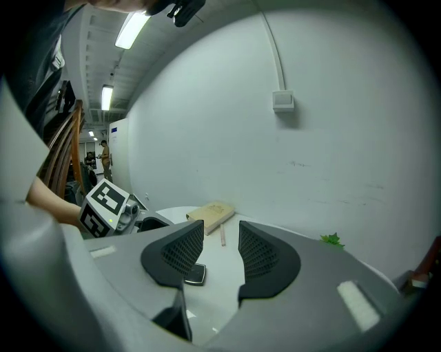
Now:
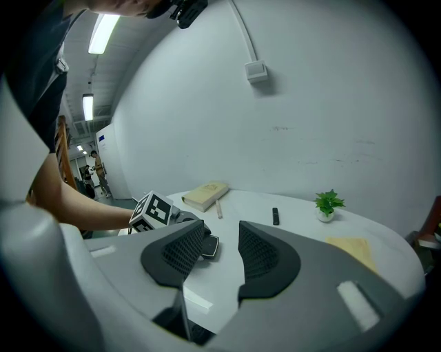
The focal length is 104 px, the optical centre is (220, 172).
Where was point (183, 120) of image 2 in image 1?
[199, 135]
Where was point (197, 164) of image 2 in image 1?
[206, 181]
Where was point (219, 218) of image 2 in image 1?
[222, 246]
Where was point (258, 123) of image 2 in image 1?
[276, 154]
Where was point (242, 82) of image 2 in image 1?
[267, 109]
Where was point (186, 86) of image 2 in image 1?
[207, 101]
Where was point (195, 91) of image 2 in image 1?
[216, 108]
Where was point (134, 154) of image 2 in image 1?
[144, 154]
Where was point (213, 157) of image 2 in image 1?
[224, 178]
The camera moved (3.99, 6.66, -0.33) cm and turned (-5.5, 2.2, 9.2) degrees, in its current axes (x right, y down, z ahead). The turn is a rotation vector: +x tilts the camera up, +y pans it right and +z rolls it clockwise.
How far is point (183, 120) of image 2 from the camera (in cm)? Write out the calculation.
Same point in image 1: (199, 135)
Lens distortion: too large to triangulate
Estimated depth ≈ 63.2 cm
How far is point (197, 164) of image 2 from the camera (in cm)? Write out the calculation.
Same point in image 1: (206, 181)
Lens distortion: small
Without the rotation = (206, 181) rotated by (5.5, -2.2, -9.2) degrees = (203, 174)
Disparity in y = 174 - 164 = 10 px
Pixels from centre = 174 - 172 = 2 px
Depth = (focal length * move down - pixels from centre * move ahead) / disparity = (104 * 6.66 - 2 * (-0.33)) / 10 = (692.64 - (-0.66)) / 10 = 693.3 / 10 = 69.3 cm
